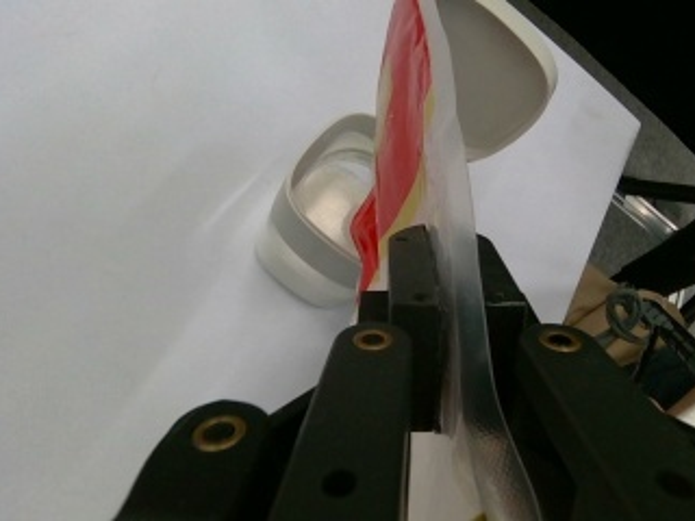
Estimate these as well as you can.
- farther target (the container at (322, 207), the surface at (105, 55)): The surface at (105, 55)
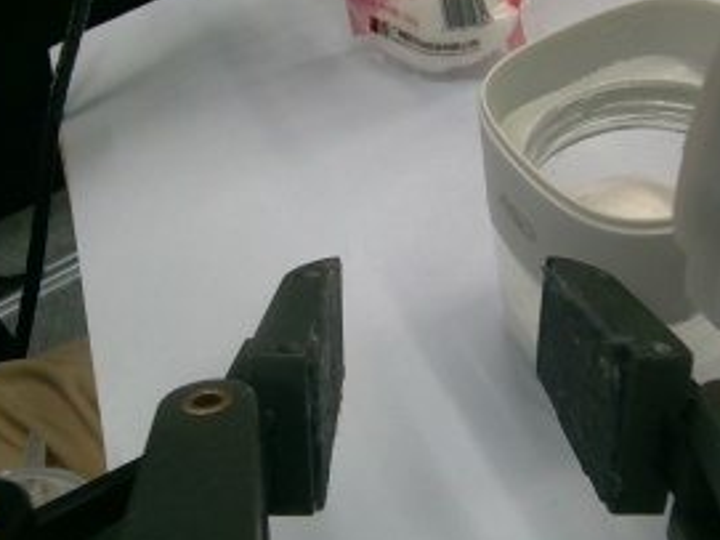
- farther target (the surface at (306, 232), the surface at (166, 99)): The surface at (166, 99)
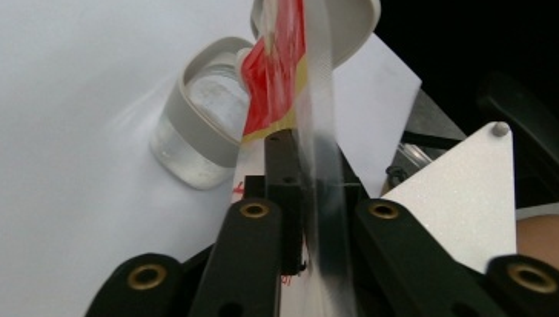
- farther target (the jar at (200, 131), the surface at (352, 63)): The surface at (352, 63)
